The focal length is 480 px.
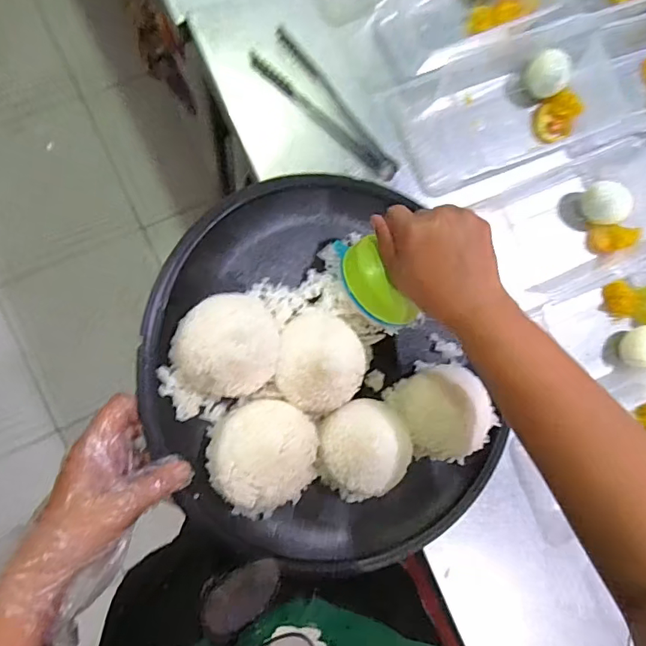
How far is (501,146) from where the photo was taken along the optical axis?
1.700 ft

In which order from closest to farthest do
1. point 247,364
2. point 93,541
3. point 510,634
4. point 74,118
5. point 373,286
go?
point 93,541 < point 247,364 < point 373,286 < point 510,634 < point 74,118

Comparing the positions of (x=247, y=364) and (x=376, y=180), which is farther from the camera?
(x=376, y=180)

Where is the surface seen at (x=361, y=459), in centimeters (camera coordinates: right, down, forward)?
(3.1, 11.1, 38.8)

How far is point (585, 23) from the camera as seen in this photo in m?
0.483

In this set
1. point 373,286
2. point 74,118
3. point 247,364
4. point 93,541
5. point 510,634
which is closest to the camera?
point 93,541

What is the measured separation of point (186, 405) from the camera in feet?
1.239

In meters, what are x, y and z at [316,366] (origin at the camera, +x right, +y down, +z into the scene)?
(-0.005, 0.034, 0.376)

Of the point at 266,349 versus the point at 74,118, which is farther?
the point at 74,118

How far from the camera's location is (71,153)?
1.281m

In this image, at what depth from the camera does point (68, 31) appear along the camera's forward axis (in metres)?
1.383

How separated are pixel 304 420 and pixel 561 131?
41.4 centimetres

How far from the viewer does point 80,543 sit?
29.5 cm

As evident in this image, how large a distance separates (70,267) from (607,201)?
1301mm

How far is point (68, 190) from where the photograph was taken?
128.6 centimetres

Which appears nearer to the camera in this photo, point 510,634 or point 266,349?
point 266,349

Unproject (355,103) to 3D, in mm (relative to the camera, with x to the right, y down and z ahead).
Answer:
(33, -222, 484)

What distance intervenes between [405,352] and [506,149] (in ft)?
0.831

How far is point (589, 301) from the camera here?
1.714ft

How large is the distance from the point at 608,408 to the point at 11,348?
5.076 feet

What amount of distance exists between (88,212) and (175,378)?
1.153m

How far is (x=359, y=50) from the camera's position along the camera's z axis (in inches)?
19.30

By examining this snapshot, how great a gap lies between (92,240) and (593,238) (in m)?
1.262
